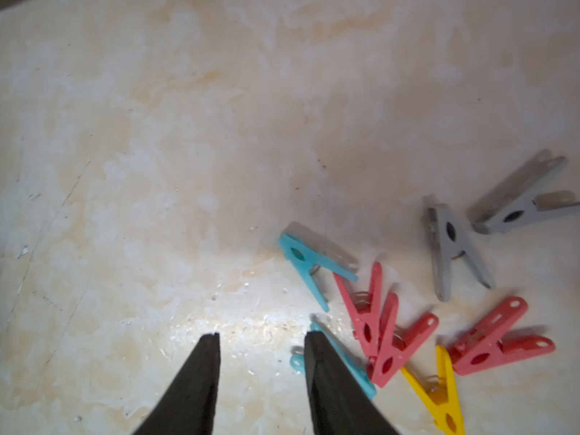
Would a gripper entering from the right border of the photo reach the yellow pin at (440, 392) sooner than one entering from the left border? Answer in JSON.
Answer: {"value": "yes"}
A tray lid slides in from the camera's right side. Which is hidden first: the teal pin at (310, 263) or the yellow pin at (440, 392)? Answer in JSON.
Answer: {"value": "the yellow pin"}
